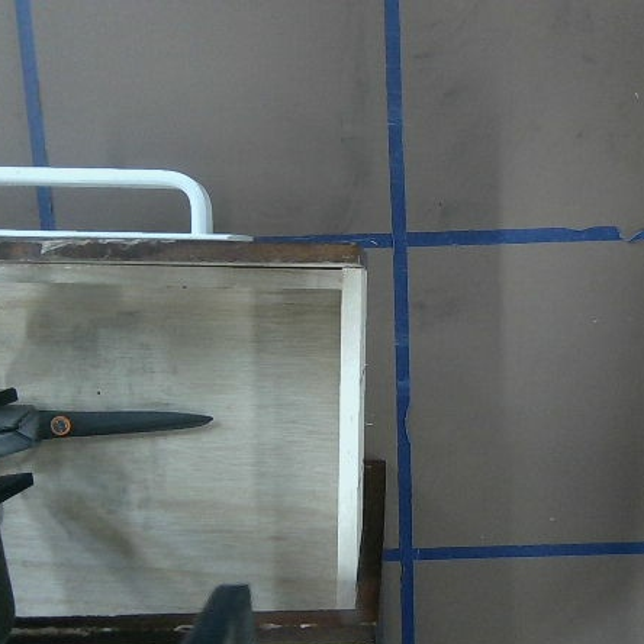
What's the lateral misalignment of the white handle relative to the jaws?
16.3 cm to the left.

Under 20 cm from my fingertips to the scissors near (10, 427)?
Nope.

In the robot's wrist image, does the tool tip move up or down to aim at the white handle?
Up.

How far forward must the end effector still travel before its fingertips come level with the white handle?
16.7 cm.

